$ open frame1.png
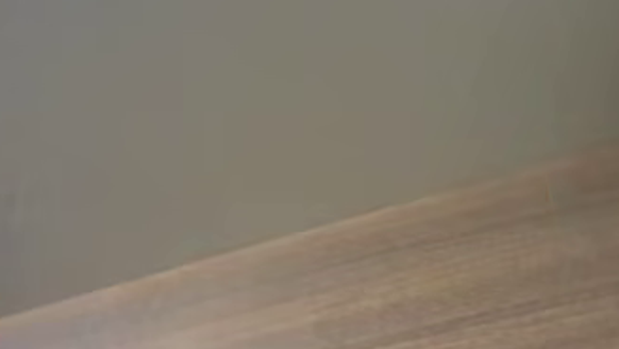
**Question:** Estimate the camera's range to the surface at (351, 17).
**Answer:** 55.6cm

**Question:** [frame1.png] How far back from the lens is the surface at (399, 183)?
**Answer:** 61.3cm

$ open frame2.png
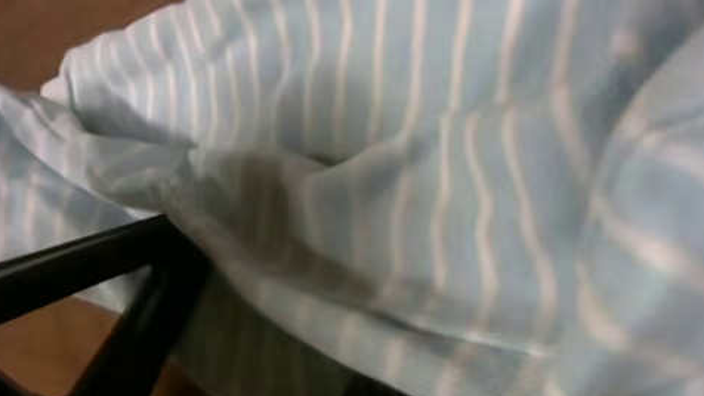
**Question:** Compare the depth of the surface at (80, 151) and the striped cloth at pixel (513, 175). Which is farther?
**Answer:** the surface at (80, 151)

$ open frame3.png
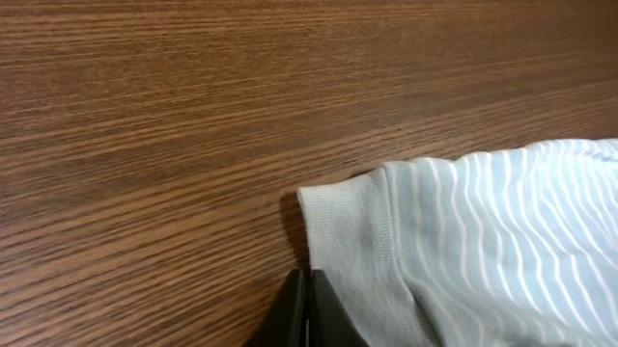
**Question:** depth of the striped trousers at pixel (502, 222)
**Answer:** 14.2cm

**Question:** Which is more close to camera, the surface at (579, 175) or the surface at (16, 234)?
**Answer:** the surface at (16, 234)

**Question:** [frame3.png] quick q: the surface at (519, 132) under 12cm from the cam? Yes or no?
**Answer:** no

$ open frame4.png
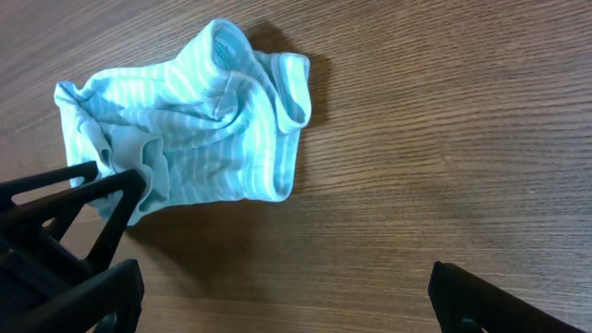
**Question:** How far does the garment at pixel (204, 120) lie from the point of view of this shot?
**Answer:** 19.6cm

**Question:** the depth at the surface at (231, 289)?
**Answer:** 24.1cm

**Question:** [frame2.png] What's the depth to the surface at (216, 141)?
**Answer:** 14.1cm

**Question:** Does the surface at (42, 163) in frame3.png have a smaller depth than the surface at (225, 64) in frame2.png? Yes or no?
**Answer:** yes

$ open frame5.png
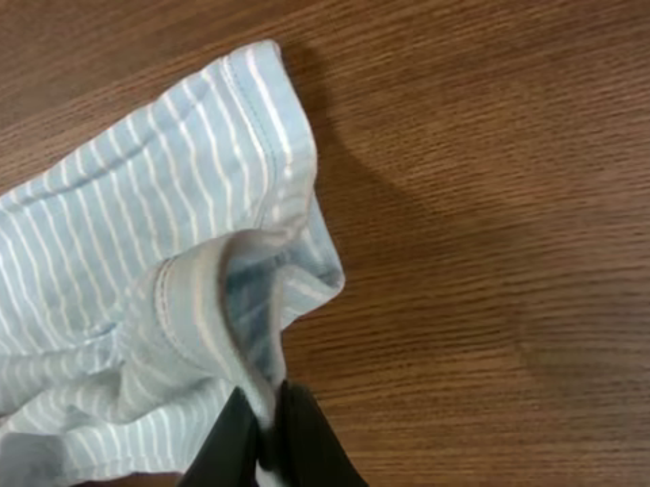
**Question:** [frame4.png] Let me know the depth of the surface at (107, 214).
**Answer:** 21.6cm

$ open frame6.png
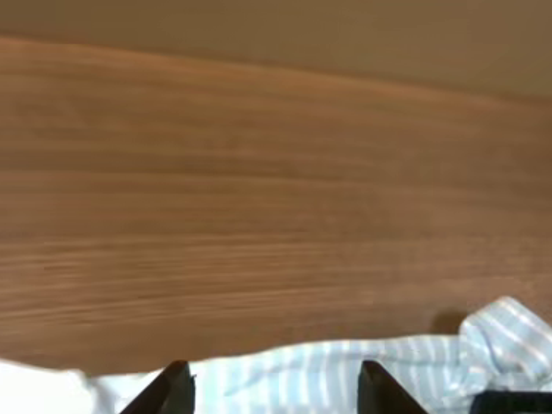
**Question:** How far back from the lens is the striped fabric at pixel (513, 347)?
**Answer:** 23.9cm

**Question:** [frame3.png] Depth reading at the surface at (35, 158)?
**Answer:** 8.8cm

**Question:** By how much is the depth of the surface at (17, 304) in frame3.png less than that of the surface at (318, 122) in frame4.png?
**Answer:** 11.2cm

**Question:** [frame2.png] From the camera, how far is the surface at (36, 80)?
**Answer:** 22.0cm

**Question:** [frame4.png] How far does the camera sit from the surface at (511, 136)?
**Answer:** 15.3cm

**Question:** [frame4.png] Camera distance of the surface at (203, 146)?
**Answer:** 20.8cm

